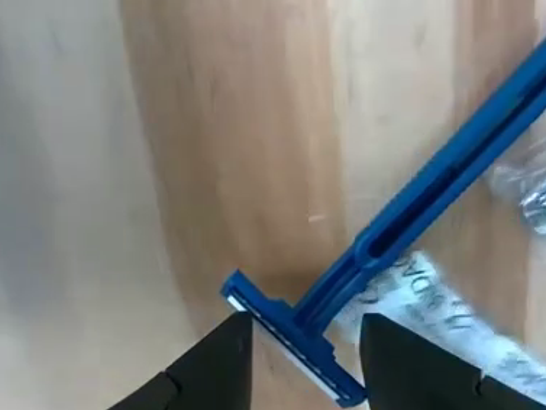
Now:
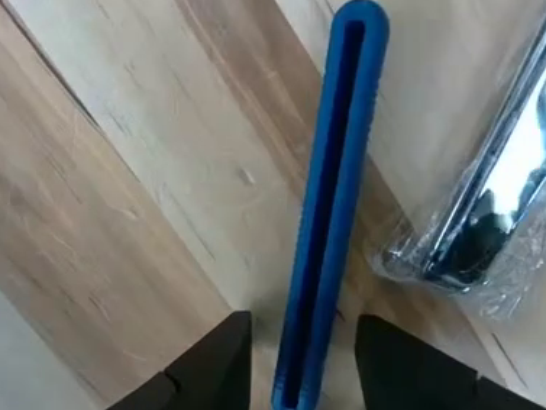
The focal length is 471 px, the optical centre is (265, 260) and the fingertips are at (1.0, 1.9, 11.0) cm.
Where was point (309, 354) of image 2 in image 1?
[415, 223]
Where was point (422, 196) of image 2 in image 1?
out of view
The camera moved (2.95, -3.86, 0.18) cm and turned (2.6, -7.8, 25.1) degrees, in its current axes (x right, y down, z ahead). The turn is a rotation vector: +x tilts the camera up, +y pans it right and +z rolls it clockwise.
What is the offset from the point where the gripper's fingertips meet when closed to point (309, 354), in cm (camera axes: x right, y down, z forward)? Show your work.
In image 1: (415, 223)
Lens distortion: small
With the camera's turn undone = (415, 223) rotated by (-2.6, 7.8, -25.1) degrees = (459, 165)
Disparity in y = 165 - 354 = -189 px
Pixels from centre = 165 - 260 = -95 px
Depth = (focal length * move down - pixels from centre * move ahead) / disparity = (471 * (-3.86) - (-95) * 0.18) / (-189) = (-1818.06 - (-17.1)) / (-189) = -1800.96 / (-189) = 9.5 cm
Right of the camera = (x - centre x) * depth / focal length = (309 - 265) * 9.5 / 471 = 0.9 cm
Down from the camera = (y - centre y) * depth / focal length = (354 - 260) * 9.5 / 471 = 1.9 cm
Offset = (right, down, depth) - fingertips = (0.9, 1.9, 9.5) - (1.0, 1.9, 11.0) = (-0.1, 0.0, -1.5) cm
Is that point where the fingertips would close? yes
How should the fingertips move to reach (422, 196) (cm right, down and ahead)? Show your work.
In image 1: out of view, so can't triangulate
Estimated depth ≈ 9.3 cm
Right of the camera = (x - centre x) * depth / focal length = (422 - 265) * 9.3 / 471 = 3.1 cm
Down from the camera = (y - centre y) * depth / focal length = (196 - 260) * 9.3 / 471 = -1.3 cm
Offset = (right, down, depth) - fingertips = (3.1, -1.3, 9.3) - (1.0, 1.9, 11.0) = (2.1, -3.2, -1.7) cm
Is that point where the fingertips would close? no
